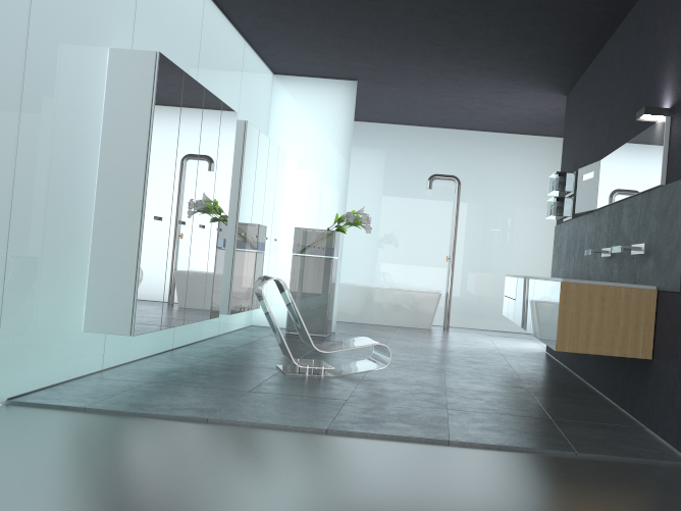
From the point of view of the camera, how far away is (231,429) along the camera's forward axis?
564cm

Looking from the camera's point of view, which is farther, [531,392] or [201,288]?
[201,288]

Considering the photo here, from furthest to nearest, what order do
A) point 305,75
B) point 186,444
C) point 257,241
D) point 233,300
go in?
point 305,75
point 257,241
point 233,300
point 186,444

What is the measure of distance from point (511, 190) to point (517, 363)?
6590 mm

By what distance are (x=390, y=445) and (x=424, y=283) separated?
11731mm

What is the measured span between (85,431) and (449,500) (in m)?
2.20

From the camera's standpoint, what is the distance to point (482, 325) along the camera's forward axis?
1702 centimetres

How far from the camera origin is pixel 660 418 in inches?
251

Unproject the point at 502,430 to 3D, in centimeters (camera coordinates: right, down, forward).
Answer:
(111, 121, 618)

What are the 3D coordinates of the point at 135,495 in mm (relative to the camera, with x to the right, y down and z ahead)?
(-889, 1042, 4023)

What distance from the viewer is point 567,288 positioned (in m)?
6.79

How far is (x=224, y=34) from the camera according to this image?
10604 millimetres

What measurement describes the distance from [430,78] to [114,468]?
9.39 meters

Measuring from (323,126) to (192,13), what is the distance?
4.47m

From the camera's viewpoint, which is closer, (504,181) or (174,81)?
(174,81)

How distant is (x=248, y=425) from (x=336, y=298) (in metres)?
7.69

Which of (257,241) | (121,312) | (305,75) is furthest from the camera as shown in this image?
(305,75)

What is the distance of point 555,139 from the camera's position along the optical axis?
16922 mm

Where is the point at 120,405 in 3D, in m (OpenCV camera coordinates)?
(-1.44, 0.99, 6.10)

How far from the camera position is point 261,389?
7.29 metres

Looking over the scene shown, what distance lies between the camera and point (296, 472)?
15.2ft

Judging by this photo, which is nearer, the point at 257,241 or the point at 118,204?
the point at 118,204

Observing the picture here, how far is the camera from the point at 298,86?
13572mm
